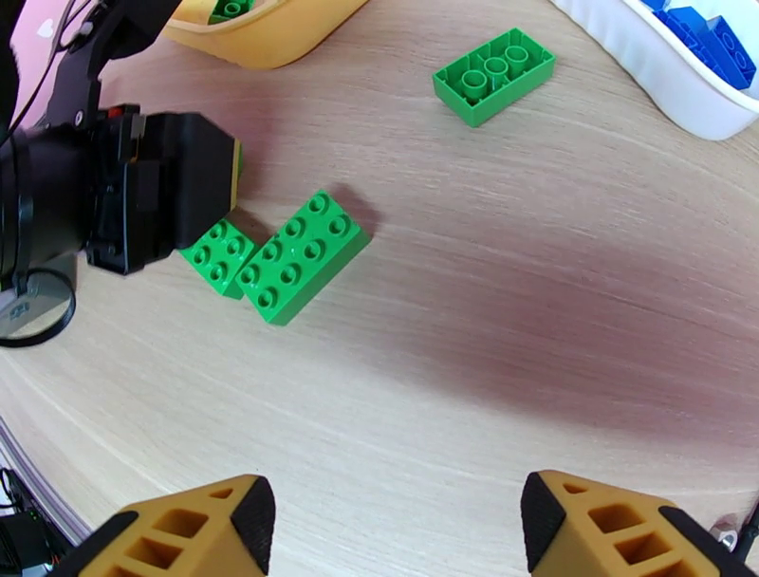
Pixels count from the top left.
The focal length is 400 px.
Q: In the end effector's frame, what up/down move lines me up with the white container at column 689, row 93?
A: Up: 0.117 meters
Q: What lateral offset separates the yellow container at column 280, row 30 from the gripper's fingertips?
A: Left: 0.068 meters
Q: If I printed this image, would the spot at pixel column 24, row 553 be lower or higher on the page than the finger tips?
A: Lower
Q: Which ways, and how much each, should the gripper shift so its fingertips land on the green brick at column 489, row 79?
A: Right: 0.049 meters / up: 0.105 meters / forward: 0.158 meters
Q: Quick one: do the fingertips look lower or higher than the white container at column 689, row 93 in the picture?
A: Lower
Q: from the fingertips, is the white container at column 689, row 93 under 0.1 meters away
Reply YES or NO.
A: NO
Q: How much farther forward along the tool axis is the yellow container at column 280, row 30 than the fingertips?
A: 0.182 meters
